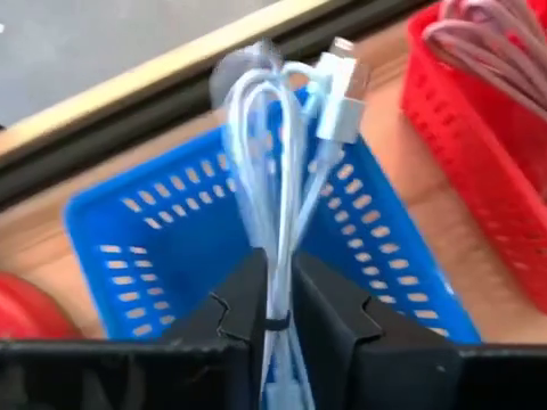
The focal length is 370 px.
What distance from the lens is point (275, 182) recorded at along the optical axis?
0.391 feet

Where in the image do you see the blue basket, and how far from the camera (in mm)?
(153, 232), 166 mm

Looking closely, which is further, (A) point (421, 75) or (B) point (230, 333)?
(A) point (421, 75)

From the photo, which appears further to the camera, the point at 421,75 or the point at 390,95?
the point at 390,95

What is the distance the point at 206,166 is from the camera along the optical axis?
15.4 cm

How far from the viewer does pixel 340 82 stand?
125mm

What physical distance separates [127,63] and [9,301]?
46.24 inches

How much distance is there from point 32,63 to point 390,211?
139.0cm

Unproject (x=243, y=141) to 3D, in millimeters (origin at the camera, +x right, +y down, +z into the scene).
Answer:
(-10, -21, 124)

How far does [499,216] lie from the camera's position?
16.2cm

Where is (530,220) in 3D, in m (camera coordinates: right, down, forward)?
(0.094, 0.006, 0.142)

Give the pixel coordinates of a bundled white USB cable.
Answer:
(280,136)

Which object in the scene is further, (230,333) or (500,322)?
(500,322)

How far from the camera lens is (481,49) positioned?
14.2 cm

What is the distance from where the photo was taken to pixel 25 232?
181 millimetres

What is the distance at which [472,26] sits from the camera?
138 millimetres

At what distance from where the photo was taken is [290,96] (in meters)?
0.123

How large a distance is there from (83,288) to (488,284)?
0.649 feet

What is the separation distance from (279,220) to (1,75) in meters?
1.425
